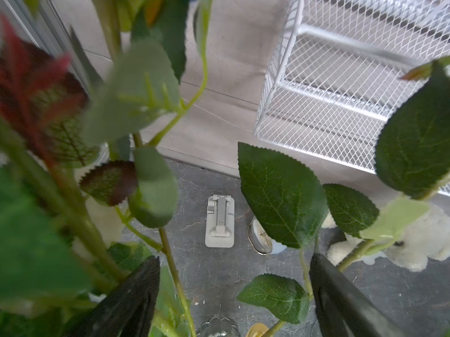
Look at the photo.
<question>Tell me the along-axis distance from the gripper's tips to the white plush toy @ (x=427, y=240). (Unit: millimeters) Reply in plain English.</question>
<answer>Ignoring sideways offset, the white plush toy @ (x=427, y=240) is ahead of the fingertips along the gripper's pointing direction by 149 mm.</answer>
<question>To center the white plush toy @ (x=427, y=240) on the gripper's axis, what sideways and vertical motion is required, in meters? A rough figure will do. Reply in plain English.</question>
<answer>The in-plane displacement from the gripper axis to the white plush toy @ (x=427, y=240) amounts to 0.30 m to the right and 0.15 m down.</answer>
